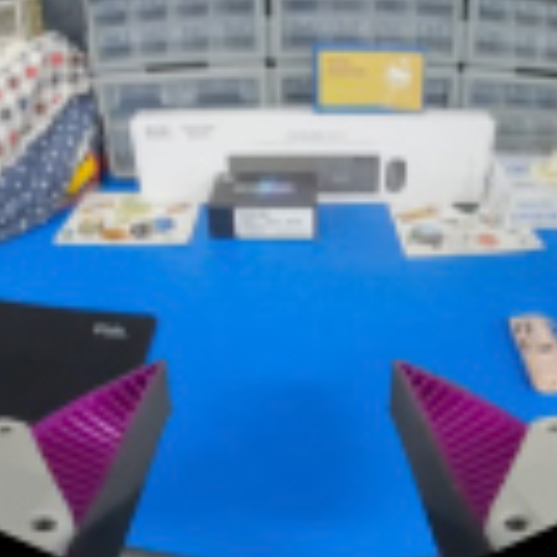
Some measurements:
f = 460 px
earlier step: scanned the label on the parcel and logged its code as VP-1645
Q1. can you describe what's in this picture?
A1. a two-fingered gripper reaches over a bright blue surface with boxes, sticker-like sheets and a dark flat item on it, in front of stacked storage drawers.

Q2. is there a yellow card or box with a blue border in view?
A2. yes, near the top

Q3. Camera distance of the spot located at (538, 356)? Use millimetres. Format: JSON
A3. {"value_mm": 400}

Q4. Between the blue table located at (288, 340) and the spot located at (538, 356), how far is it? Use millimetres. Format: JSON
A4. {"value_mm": 259}

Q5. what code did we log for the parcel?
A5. it was VP-1645

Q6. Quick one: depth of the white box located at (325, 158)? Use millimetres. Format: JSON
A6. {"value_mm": 634}

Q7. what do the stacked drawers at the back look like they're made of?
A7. they look like they're made of clear and grey plastic.

